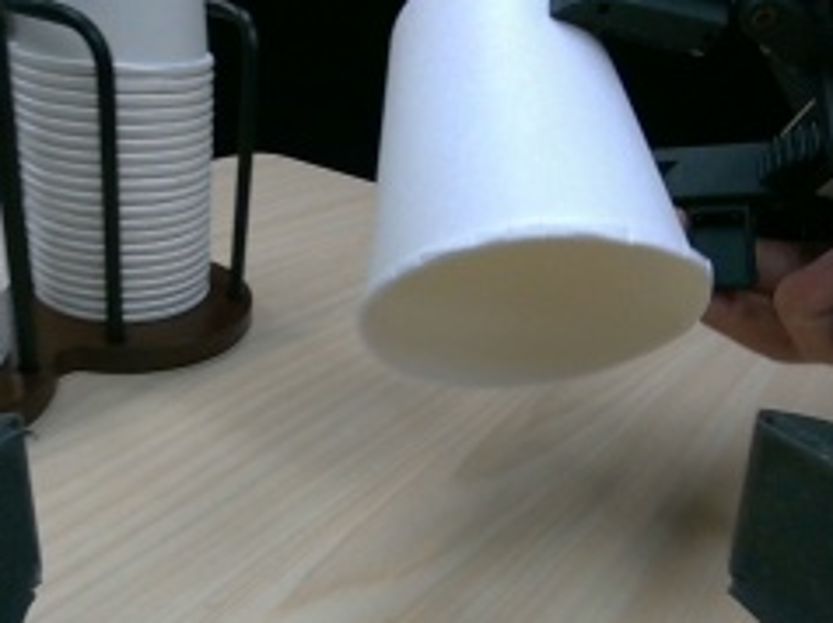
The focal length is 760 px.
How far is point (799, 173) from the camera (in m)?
0.213
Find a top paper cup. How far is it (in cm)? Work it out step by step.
Location: (540, 278)
Endpoints: (379, 175), (656, 175)
Apparent size = 656 − 379 = 277 px
Actual size ≈ 6.1 cm
Distance from the camera = focal length × actual size / apparent size = 760 × 6.1 / 277 = 16.7 cm
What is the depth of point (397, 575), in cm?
21.8
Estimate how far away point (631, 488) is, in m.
0.267
